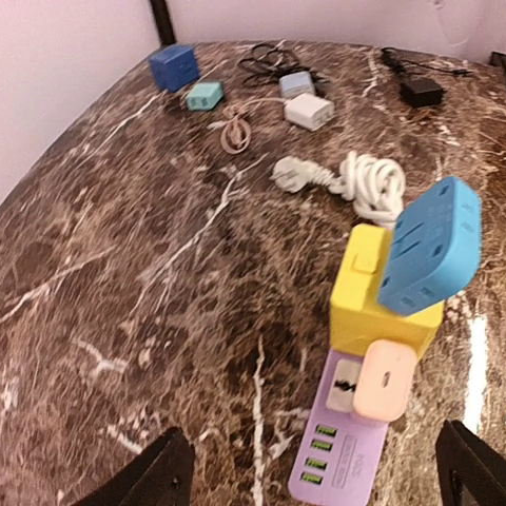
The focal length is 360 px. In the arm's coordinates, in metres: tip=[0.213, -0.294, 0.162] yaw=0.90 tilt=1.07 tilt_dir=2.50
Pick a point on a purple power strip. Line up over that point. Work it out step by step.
Purple power strip: at (336, 465)
Spot straight below the gripper: (325, 469)
Offset right in the picture ≈ 0.007 m
Offset up in the picture ≈ 0.002 m
Picture right, in the arm's axes = (cos(yaw), sin(yaw)) = (cos(0.90), sin(0.90)) = (0.622, 0.783)
Picture up, in the arm's axes = (-sin(yaw), cos(yaw)) = (-0.783, 0.622)
Move = offset right × picture right + offset up × picture up = 0.007 × (0.622, 0.783) + 0.002 × (-0.783, 0.622) = (0.003, 0.007) m
Goal = tip + move = (0.213, -0.294) + (0.003, 0.007) = (0.216, -0.287) m
Distance to move = √(0.003² + 0.007²) = 0.008 m
Lined up to begin with (within 0.02 m)? 0.008 < 0.02, so yes
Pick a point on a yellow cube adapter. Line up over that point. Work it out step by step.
Yellow cube adapter: at (364, 300)
Spot straight below the gripper: (325, 469)
Offset right in the picture ≈ 0.024 m
Offset up in the picture ≈ 0.079 m
Picture right, in the arm's axes = (cos(yaw), sin(yaw)) = (cos(0.90), sin(0.90)) = (0.622, 0.783)
Picture up, in the arm's axes = (-sin(yaw), cos(yaw)) = (-0.783, 0.622)
Move = offset right × picture right + offset up × picture up = 0.024 × (0.622, 0.783) + 0.079 × (-0.783, 0.622) = (-0.047, 0.068) m
Goal = tip + move = (0.213, -0.294) + (-0.047, 0.068) = (0.166, -0.226) m
Distance to move = √((-0.047)² + 0.068²) = 0.083 m
Lined up to begin with (within 0.02 m)? 0.083 ≥ 0.02, so no
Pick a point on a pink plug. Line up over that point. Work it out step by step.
Pink plug: at (388, 381)
Spot straight below the gripper: (325, 469)
Offset right in the picture ≈ 0.035 m
Offset up in the picture ≈ 0.042 m
Picture right, in the arm's axes = (cos(yaw), sin(yaw)) = (cos(0.90), sin(0.90)) = (0.622, 0.783)
Picture up, in the arm's axes = (-sin(yaw), cos(yaw)) = (-0.783, 0.622)
Move = offset right × picture right + offset up × picture up = 0.035 × (0.622, 0.783) + 0.042 × (-0.783, 0.622) = (-0.011, 0.054) m
Goal = tip + move = (0.213, -0.294) + (-0.011, 0.054) = (0.202, -0.240) m
Distance to move = √((-0.011)² + 0.054²) = 0.055 m
Lined up to begin with (within 0.02 m)? 0.055 ≥ 0.02, so no
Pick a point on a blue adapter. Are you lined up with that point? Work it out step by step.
Blue adapter: at (432, 249)
Spot straight below the gripper: (325, 469)
Offset right in the picture ≈ 0.051 m
Offset up in the picture ≈ 0.079 m
Picture right, in the arm's axes = (cos(yaw), sin(yaw)) = (cos(0.90), sin(0.90)) = (0.622, 0.783)
Picture up, in the arm's axes = (-sin(yaw), cos(yaw)) = (-0.783, 0.622)
Move = offset right × picture right + offset up × picture up = 0.051 × (0.622, 0.783) + 0.079 × (-0.783, 0.622) = (-0.030, 0.089) m
Goal = tip + move = (0.213, -0.294) + (-0.030, 0.089) = (0.183, -0.205) m
Distance to move = √((-0.030)² + 0.089²) = 0.094 m
Lined up (within 0.02 m)? 0.094 ≥ 0.02, so no
